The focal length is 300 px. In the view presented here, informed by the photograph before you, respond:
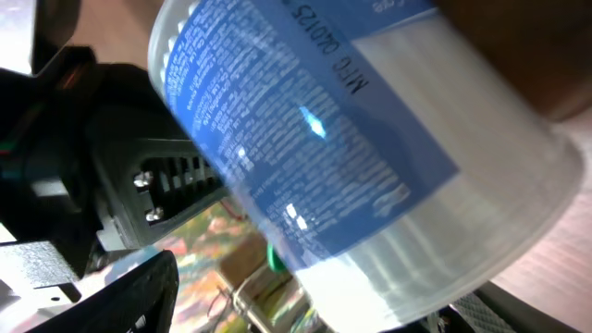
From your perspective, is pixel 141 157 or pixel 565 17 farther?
pixel 141 157

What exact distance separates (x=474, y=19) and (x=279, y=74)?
60mm

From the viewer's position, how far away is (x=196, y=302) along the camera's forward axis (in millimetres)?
1369

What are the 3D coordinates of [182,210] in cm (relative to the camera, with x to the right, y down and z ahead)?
(-5.1, 2.1, 13.9)

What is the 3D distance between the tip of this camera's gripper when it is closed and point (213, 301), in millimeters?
1512

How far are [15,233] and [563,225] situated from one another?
17.2 cm

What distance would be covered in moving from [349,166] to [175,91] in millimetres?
54

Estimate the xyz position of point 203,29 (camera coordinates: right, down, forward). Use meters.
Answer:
(-0.022, -0.034, 0.075)

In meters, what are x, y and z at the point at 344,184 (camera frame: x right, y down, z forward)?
(0.011, 0.004, 0.067)

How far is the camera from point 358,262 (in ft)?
0.220

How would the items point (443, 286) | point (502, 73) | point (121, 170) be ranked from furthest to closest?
point (121, 170), point (502, 73), point (443, 286)

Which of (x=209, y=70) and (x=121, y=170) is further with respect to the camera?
(x=121, y=170)

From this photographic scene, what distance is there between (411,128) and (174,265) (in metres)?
0.079

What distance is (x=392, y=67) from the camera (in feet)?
0.229

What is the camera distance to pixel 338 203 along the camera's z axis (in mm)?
67

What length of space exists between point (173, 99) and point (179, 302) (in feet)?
4.753

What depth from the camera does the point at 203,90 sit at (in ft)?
0.259

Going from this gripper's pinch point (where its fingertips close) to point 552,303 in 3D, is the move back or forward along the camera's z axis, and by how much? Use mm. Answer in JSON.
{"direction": "forward", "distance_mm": 28}

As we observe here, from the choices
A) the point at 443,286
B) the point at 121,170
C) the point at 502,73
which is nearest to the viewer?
the point at 443,286

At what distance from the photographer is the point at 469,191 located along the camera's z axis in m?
0.062

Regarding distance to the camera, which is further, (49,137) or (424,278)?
(49,137)

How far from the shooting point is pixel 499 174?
0.063m

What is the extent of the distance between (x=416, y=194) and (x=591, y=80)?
0.057m

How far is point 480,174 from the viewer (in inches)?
2.46

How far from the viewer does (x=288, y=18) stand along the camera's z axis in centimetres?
7.0

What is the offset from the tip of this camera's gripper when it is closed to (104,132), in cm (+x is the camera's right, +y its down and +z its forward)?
(-6.3, -4.6, 0.5)

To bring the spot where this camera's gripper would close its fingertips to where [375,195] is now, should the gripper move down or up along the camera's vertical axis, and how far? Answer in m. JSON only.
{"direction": "up", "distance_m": 0.028}
